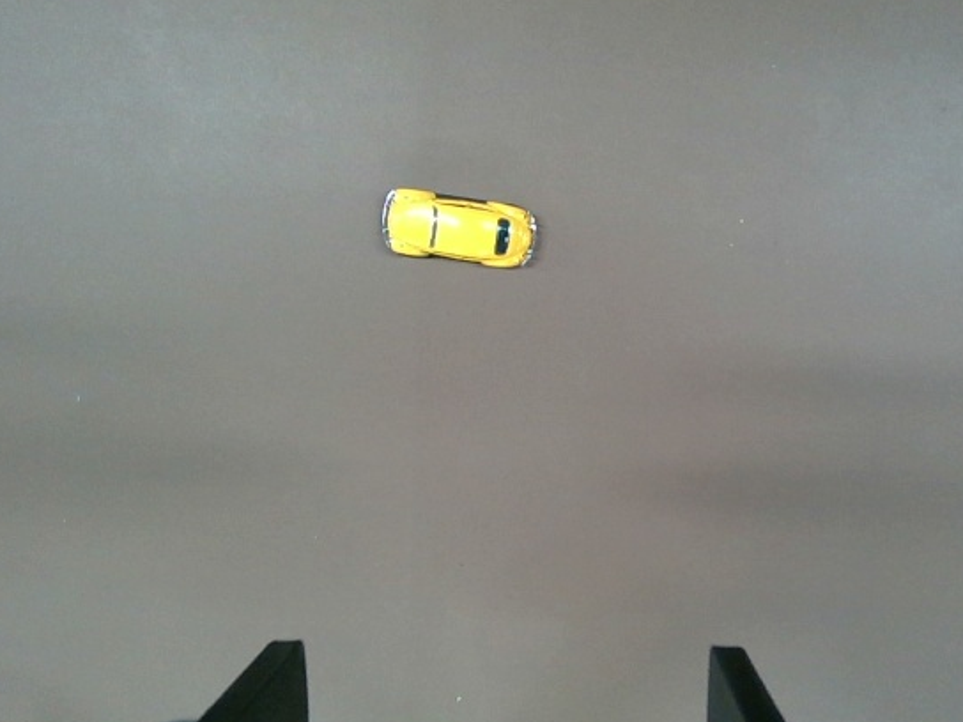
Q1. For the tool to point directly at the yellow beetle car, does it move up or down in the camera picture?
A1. up

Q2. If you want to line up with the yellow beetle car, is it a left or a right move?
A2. left

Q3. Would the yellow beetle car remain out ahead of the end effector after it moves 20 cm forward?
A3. yep

